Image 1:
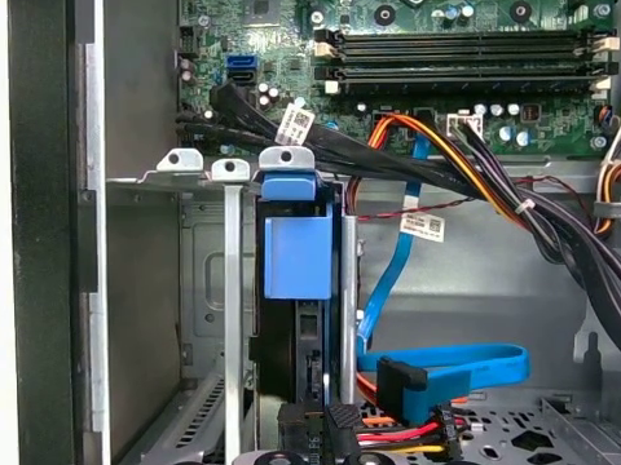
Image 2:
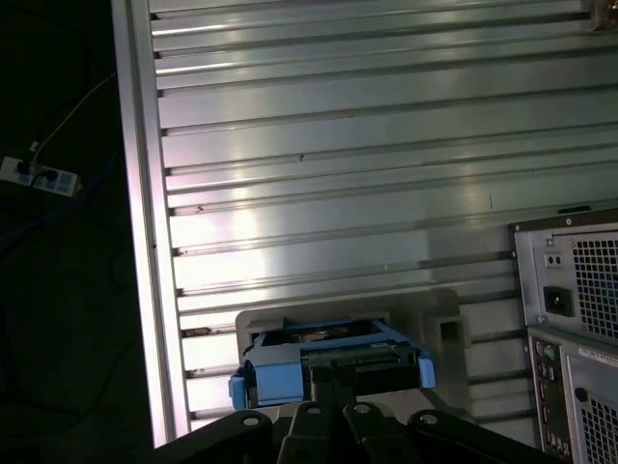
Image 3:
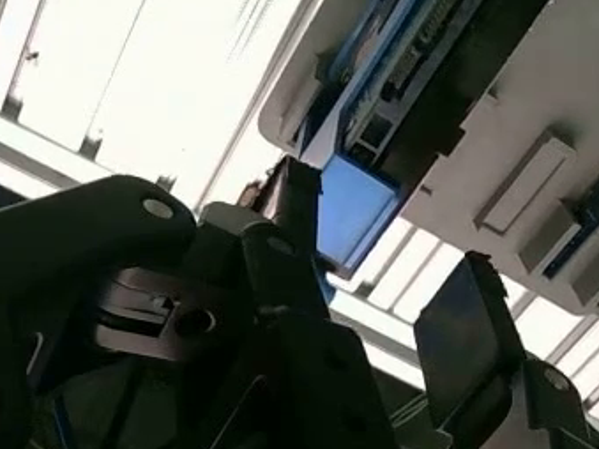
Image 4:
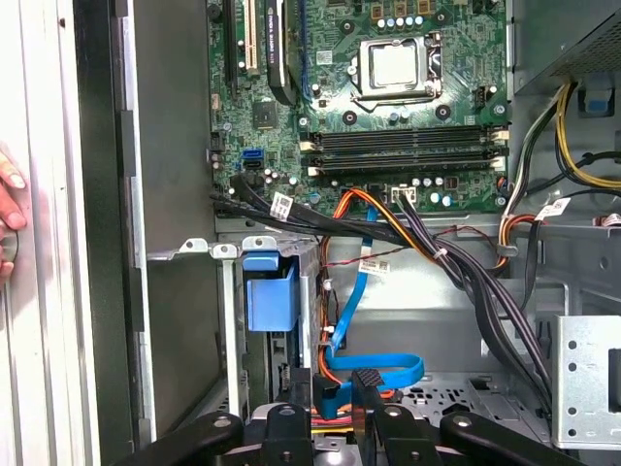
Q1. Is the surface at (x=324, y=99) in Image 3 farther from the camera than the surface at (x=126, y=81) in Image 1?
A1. yes

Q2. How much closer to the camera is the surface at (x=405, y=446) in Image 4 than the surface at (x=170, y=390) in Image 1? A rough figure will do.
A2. 194 millimeters

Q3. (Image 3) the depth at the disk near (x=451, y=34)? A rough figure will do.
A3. roughly 170 millimeters

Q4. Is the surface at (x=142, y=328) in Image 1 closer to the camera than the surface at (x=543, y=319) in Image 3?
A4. yes

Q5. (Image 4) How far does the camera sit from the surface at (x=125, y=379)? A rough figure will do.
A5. roughly 186 millimeters

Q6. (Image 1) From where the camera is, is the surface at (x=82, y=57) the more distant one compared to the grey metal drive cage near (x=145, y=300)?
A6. no

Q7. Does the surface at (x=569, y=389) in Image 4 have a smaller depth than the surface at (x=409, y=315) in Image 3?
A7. yes

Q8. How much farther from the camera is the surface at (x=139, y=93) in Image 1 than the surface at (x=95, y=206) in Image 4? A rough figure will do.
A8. 50 millimeters

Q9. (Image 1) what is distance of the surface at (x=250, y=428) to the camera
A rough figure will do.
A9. roughly 172 millimeters

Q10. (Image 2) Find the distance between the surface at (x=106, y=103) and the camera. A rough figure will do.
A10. roughly 1207 millimeters

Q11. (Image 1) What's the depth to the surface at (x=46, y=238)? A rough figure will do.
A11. roughly 149 millimeters

